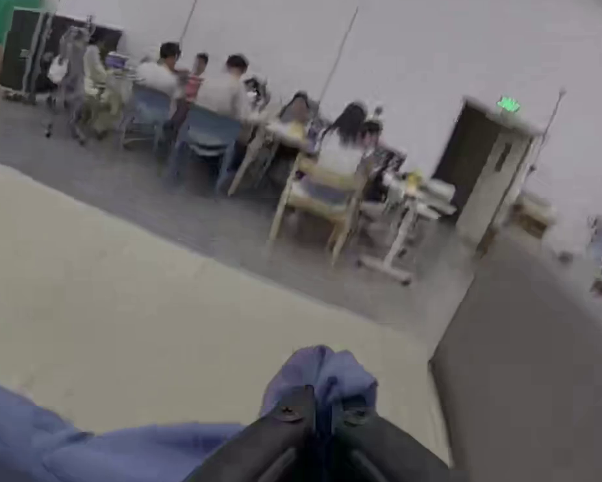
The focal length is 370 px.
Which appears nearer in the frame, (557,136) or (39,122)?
(39,122)

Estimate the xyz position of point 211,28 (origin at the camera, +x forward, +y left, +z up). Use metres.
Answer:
(5.313, 1.505, 3.462)

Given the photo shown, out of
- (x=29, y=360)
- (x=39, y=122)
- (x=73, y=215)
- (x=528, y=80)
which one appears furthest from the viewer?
(x=528, y=80)

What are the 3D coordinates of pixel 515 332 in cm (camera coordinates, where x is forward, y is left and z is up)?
(77.9, -51.6, -22.3)

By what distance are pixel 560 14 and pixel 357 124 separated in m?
5.170

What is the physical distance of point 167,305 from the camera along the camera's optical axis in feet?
3.165

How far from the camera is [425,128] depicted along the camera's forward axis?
545.4 cm

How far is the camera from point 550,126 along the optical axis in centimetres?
511.7

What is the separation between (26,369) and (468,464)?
0.995m

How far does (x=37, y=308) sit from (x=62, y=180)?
2275 mm

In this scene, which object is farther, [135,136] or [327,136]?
[135,136]

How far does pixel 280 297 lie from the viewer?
123.2cm

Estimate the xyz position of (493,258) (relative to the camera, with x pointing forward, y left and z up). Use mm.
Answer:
(1041, -593, -54)

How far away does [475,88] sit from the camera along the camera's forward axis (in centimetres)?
512.0

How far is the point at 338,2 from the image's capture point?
16.274 feet

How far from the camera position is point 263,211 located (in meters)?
3.541

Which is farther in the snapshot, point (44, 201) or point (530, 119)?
point (530, 119)

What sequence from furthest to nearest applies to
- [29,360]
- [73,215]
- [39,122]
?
[39,122]
[73,215]
[29,360]

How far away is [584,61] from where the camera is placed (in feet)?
15.120

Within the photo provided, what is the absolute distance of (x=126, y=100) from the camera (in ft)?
12.416

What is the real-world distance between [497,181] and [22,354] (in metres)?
6.902

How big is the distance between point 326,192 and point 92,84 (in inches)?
106.84

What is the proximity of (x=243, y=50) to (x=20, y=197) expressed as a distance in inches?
201.76
